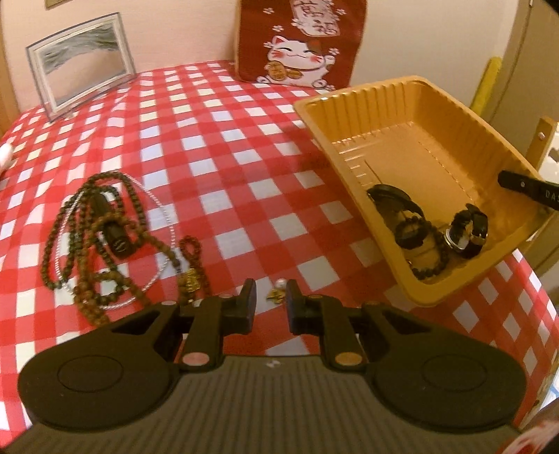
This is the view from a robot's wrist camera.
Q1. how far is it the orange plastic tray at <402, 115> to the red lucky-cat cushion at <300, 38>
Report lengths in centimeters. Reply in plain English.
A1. The direct distance between the orange plastic tray at <402, 115> and the red lucky-cat cushion at <300, 38> works out to 24.5 cm.

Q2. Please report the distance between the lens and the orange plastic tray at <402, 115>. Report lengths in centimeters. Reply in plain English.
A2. The distance between the lens and the orange plastic tray at <402, 115> is 33.1 cm.

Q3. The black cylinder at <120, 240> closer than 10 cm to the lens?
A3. No.

